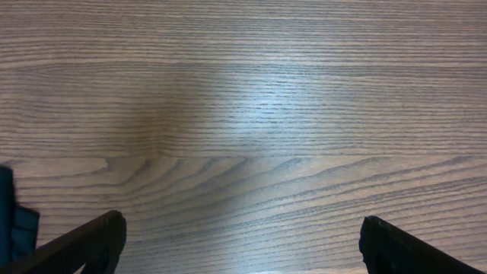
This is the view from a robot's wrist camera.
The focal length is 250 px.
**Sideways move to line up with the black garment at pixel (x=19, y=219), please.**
202 mm left

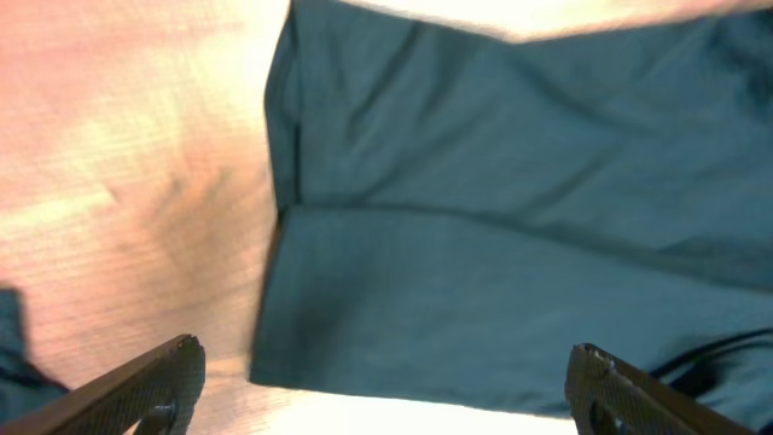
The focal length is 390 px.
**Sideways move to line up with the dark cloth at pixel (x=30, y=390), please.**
212 mm left

